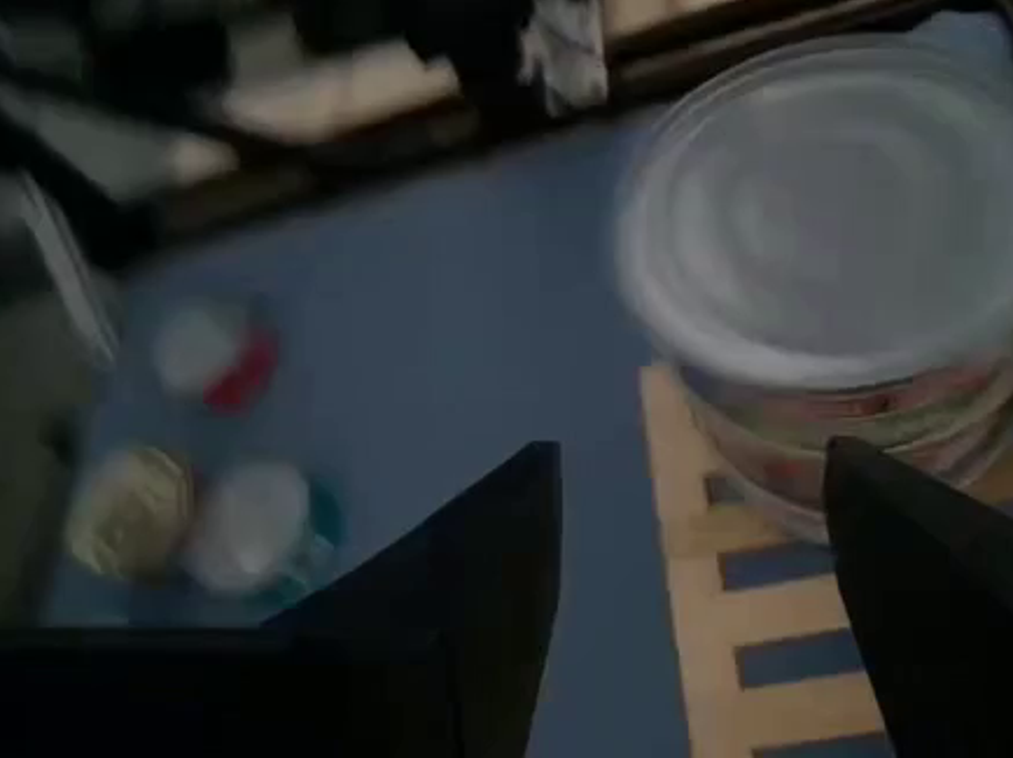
Which direction in the image, down or up, should the shiny lid near (839, 241) be moved toward the can near (264, 539)?
[A] down [B] up
Answer: [A]
Right or left? Which way must the can near (264, 539) be moved for it to appear horizontally centred in the photo?
[A] left [B] right
Answer: [B]
Against the can near (264, 539), is the shiny lid near (839, 241) farther from or nearer to the camera? Pick farther or closer.
[A] farther [B] closer
Answer: [B]
Going by the photo, to move the can near (264, 539) to where the shiny lid near (839, 241) is, would you go right or left?
[A] left [B] right
Answer: [B]
